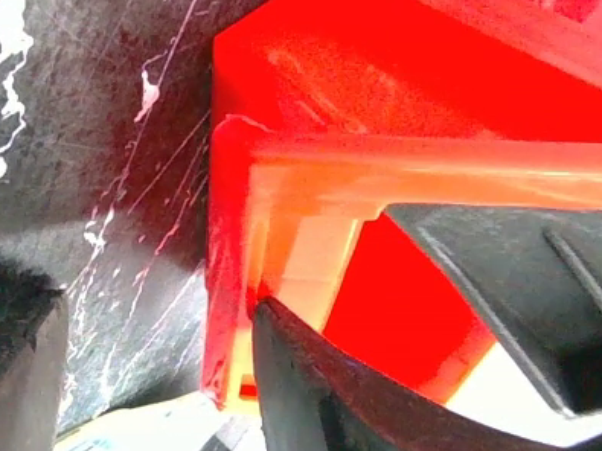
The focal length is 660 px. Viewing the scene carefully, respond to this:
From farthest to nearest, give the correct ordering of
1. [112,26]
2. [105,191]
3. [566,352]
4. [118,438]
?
[118,438], [566,352], [105,191], [112,26]

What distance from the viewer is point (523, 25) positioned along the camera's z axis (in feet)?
0.426

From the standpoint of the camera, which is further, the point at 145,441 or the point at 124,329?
the point at 145,441

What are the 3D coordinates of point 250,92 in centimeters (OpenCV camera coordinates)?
(-1.0, -2.6, 12.7)

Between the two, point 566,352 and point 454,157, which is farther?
point 566,352

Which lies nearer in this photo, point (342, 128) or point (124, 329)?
point (342, 128)

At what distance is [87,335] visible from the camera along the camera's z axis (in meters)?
0.168

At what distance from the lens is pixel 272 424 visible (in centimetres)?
12.0

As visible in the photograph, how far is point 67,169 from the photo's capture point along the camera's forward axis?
11.8 cm

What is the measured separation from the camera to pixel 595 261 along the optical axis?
0.517 feet

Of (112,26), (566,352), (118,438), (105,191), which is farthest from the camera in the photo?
(118,438)

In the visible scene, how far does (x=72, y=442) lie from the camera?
0.196 metres

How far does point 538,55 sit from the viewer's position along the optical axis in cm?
12.5

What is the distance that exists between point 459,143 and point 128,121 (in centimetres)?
6.0

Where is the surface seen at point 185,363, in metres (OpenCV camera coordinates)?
(-0.045, 0.054, 0.254)

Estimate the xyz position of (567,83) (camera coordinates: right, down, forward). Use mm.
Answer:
(44, -24, 122)

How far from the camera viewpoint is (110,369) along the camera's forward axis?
196 mm

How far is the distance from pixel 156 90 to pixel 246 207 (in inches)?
1.25

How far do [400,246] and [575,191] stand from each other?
0.096m

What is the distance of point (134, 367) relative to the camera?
0.696 ft

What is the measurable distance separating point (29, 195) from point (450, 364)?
0.123 meters

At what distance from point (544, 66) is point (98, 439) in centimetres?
16.7

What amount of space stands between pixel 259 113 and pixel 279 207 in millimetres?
19
